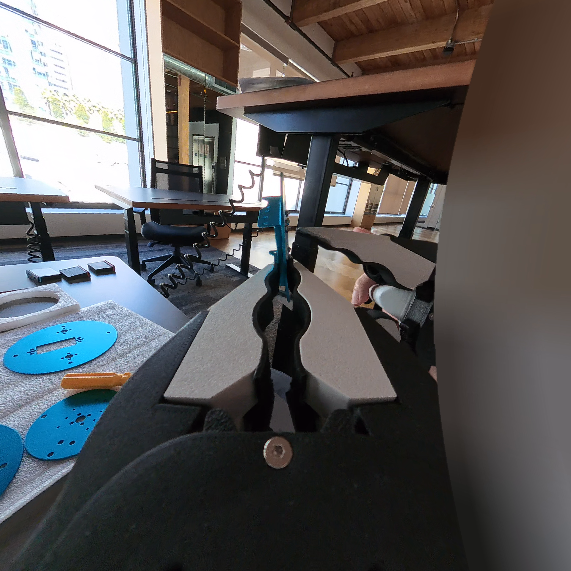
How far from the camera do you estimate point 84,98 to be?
8.507 feet

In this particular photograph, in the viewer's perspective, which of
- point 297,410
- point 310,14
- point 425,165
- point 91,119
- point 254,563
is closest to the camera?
point 254,563

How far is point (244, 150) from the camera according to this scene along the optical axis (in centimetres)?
416.5

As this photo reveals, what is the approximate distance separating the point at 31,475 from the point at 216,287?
200.3 centimetres

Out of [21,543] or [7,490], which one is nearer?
[21,543]

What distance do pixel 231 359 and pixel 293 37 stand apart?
5362mm

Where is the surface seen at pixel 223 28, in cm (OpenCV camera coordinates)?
(-77.7, -321.4, 300.1)

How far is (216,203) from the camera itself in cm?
169.1

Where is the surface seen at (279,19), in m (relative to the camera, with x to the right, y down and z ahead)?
(-0.084, -3.856, 3.477)

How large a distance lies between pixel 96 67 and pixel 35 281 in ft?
11.41

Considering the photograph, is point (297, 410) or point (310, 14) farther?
point (310, 14)

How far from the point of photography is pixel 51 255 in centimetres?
134.3

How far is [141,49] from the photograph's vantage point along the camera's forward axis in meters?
2.64

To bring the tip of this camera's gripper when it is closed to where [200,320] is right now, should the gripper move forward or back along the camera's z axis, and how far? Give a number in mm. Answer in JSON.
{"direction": "back", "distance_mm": 62}

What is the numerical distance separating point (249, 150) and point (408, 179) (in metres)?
3.62

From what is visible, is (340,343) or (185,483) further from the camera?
(340,343)

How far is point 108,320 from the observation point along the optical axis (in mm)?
409

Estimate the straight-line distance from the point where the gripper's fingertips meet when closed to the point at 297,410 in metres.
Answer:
0.23

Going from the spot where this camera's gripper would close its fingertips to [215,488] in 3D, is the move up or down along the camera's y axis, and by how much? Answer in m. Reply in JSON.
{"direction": "down", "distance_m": 0.053}

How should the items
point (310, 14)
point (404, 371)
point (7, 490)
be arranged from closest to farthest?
1. point (404, 371)
2. point (7, 490)
3. point (310, 14)

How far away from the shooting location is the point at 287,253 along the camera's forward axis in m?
0.13

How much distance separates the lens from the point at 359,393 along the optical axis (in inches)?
2.57

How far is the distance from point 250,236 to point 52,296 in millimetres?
1927

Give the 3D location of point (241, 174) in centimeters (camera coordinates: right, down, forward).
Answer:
(-79.4, -199.2, 430.8)

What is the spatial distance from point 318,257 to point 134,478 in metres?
3.67

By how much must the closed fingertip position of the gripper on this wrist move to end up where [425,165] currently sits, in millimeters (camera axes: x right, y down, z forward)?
(645, -541, 954)

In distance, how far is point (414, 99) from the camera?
435 millimetres
